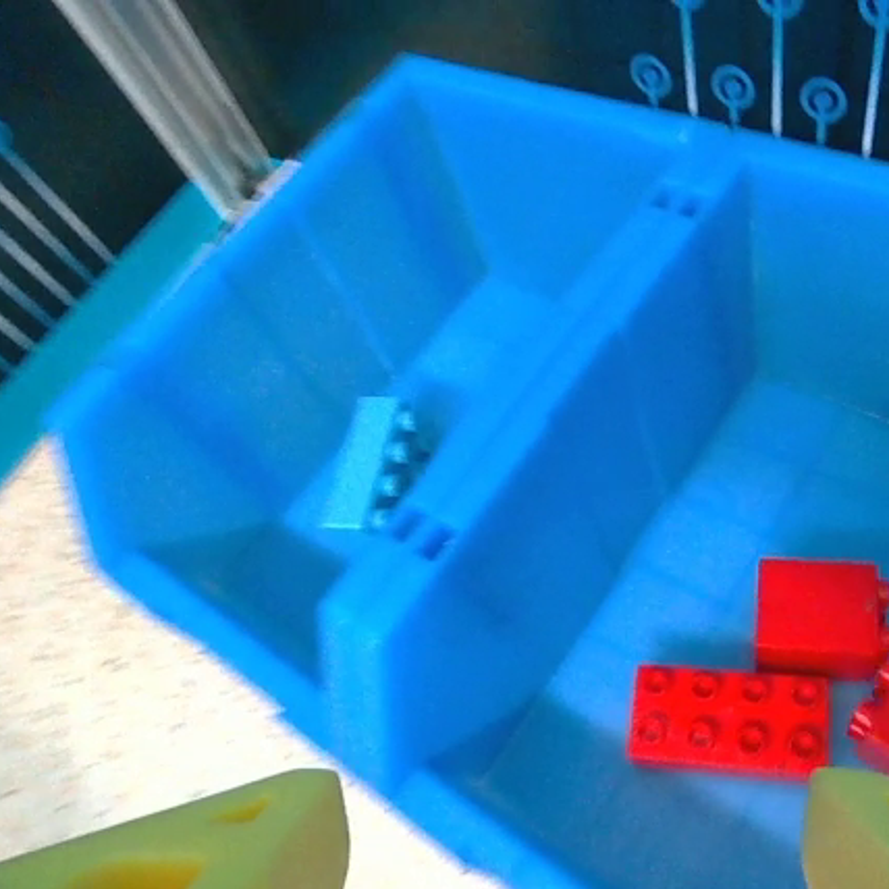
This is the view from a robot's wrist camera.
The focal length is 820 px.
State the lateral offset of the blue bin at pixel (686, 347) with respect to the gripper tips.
41 millimeters to the right or so.
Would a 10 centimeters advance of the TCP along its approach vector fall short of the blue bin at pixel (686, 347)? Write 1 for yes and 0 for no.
1
